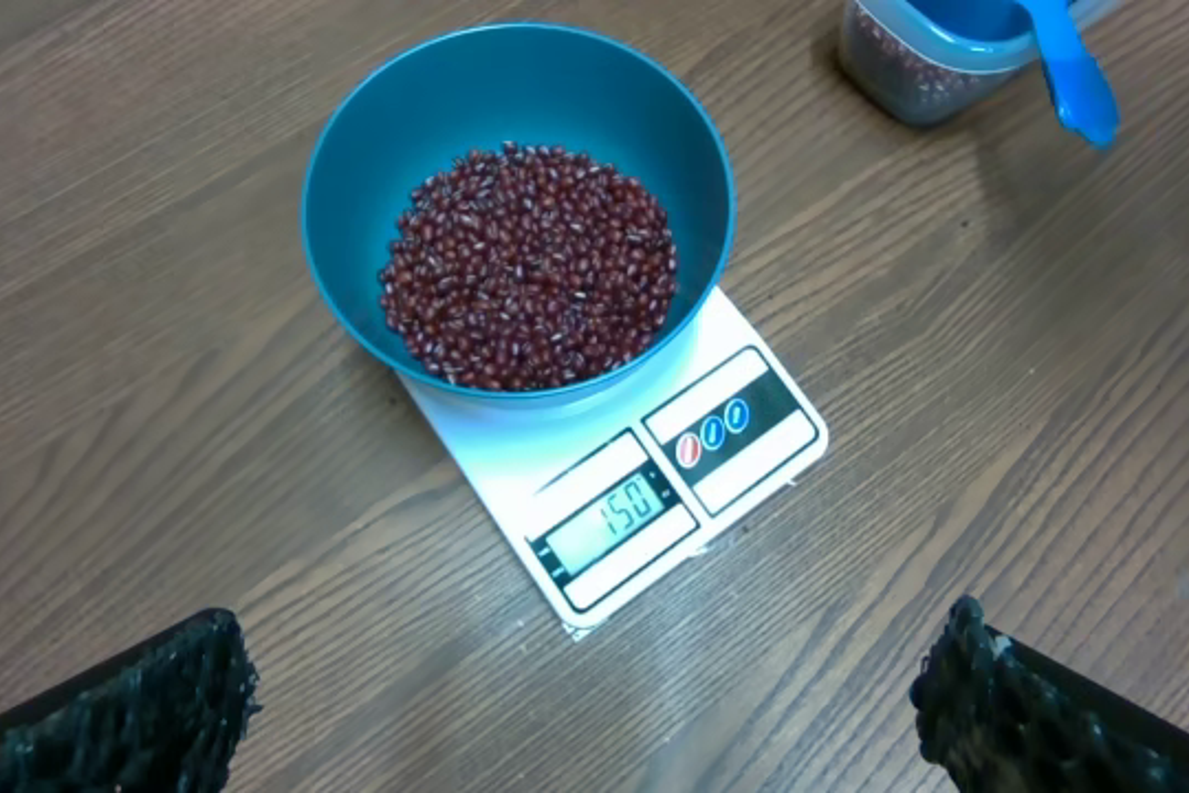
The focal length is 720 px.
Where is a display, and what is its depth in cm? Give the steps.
Position in the image: (628, 507)
Edge pixels: (557, 557), (652, 490)
Apparent size = sqrt((652 - 557)**2 + (557 - 490)**2) = 116 px
Real size ~ 5.2 cm
Distance from the camera = focal length * real size / apparent size = 720 * 5.2 / 116 = 32.3 cm
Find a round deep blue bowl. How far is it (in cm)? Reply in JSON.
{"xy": [536, 84], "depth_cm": 32.4}
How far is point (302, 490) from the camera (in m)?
0.34
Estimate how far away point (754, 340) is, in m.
0.35
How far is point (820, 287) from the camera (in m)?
0.38
